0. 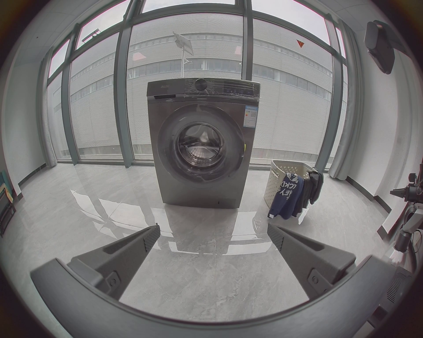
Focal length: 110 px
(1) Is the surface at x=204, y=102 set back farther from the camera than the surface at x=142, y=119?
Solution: No.
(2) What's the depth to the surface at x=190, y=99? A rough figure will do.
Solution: Roughly 507 millimeters.
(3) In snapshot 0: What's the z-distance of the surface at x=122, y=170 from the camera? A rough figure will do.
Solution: Its depth is about 1314 millimeters.
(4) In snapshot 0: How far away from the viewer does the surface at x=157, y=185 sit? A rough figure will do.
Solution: Roughly 1077 millimeters from the viewpoint.
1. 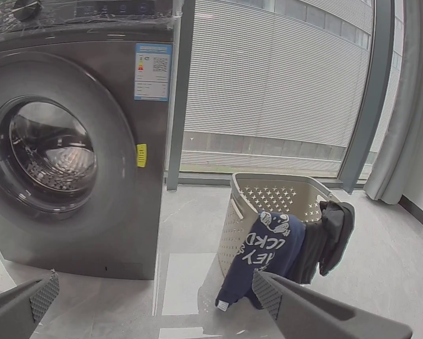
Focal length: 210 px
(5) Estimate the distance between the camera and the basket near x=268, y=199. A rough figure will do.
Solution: Around 840 millimeters.
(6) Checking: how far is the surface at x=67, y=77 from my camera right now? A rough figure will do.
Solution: It's roughly 307 millimeters from the lens.
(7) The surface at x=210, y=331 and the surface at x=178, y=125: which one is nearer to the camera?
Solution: The surface at x=210, y=331, by the look of it.
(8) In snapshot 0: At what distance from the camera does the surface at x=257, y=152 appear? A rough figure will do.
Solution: 1474 millimeters.
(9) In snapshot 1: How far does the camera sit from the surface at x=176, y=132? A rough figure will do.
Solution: Depth: 1082 millimeters.
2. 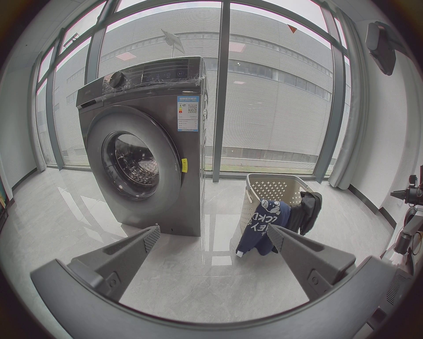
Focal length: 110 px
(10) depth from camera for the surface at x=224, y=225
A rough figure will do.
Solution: The depth is 720 millimeters.
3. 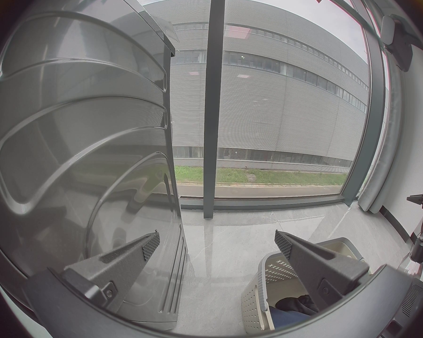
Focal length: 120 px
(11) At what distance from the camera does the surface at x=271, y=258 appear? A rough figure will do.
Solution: It's roughly 259 millimeters from the lens.
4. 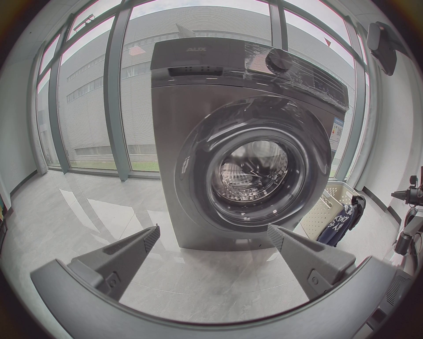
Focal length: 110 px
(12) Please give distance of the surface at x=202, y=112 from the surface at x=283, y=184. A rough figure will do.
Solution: ~379 millimeters
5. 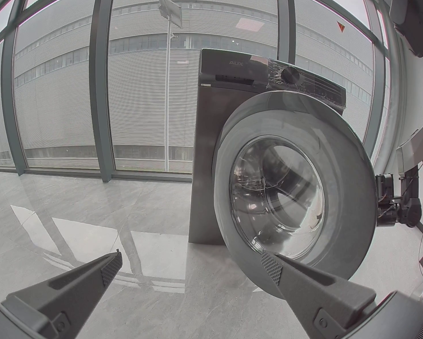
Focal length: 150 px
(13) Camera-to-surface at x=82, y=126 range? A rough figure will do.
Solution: It's 1039 millimeters away.
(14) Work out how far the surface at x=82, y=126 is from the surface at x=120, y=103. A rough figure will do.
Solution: It comes to 461 millimeters.
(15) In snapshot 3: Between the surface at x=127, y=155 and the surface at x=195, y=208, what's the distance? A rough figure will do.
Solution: About 794 millimeters apart.
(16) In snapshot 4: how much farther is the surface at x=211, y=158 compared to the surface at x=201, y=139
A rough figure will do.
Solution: Looks like 38 millimeters.
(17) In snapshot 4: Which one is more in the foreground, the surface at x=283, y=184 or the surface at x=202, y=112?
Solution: The surface at x=202, y=112 is closest.
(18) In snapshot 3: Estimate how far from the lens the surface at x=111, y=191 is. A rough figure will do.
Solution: It's 116 millimeters away.
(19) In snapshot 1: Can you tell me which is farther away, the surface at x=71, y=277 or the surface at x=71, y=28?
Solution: It's the surface at x=71, y=277.
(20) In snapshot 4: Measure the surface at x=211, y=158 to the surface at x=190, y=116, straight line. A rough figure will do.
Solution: Approximately 112 millimeters.
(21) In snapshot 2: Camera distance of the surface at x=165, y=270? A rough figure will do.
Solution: Around 430 millimeters.
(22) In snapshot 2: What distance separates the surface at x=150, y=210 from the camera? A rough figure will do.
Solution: Estimated at 512 millimeters.
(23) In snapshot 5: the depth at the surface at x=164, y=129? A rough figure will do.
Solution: It's roughly 1190 millimeters from the lens.
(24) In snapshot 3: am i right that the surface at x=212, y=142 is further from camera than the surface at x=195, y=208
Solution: No.
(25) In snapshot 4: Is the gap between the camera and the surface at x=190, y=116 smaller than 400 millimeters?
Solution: Yes.
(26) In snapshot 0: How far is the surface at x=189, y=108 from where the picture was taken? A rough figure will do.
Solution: Approximately 533 millimeters.
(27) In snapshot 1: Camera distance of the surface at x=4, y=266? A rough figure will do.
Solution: About 471 millimeters.
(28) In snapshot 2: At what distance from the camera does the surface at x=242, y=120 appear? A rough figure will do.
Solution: I'd estimate 1075 millimeters.
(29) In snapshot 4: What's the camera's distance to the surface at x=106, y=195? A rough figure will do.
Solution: It's about 848 millimeters away.
